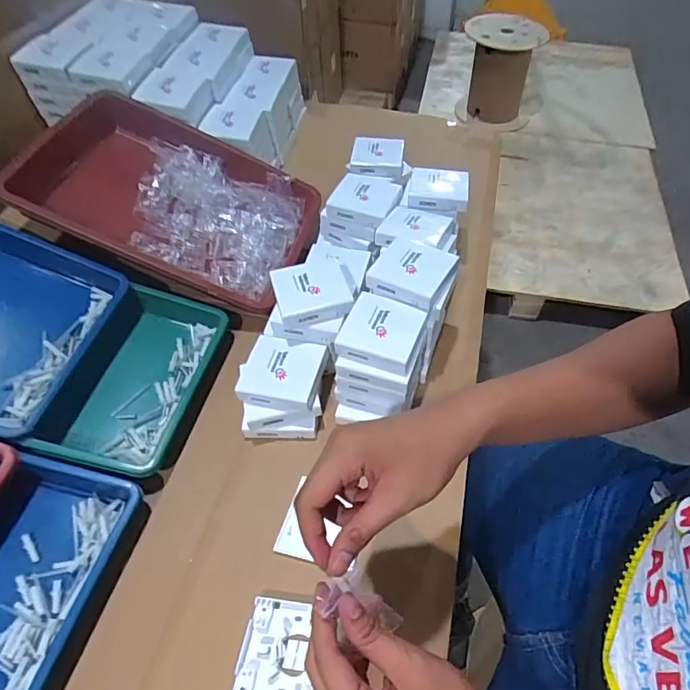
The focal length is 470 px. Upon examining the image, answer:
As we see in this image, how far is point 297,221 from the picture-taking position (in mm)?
776

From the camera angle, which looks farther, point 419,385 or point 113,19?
point 113,19

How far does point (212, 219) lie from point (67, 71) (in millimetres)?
286

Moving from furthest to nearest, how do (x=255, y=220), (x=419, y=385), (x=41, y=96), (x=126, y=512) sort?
(x=41, y=96) → (x=255, y=220) → (x=419, y=385) → (x=126, y=512)

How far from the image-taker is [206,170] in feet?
2.449

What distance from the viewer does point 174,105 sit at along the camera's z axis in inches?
28.91

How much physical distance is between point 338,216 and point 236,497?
39.0 cm

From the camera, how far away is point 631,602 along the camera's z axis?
302 millimetres

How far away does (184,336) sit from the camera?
2.155 ft

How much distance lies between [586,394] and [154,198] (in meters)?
0.613

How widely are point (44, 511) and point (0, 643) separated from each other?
0.388ft

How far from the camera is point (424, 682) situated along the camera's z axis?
0.902 feet

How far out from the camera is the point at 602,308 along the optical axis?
59.58 inches

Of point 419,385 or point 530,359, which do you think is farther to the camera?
point 530,359

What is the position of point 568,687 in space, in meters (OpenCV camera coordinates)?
(0.180, 0.278, 0.340)

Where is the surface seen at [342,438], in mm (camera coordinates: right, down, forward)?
(-1, 65, 317)

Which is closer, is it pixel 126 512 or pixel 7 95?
pixel 126 512

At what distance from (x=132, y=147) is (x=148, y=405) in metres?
0.398

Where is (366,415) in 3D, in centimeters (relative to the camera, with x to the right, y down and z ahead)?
(2.7, 8.7, 56.4)

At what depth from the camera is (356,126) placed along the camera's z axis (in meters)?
1.009

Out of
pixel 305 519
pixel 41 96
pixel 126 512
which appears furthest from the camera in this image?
pixel 41 96

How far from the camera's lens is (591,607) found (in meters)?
0.357

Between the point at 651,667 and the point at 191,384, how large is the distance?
0.544m
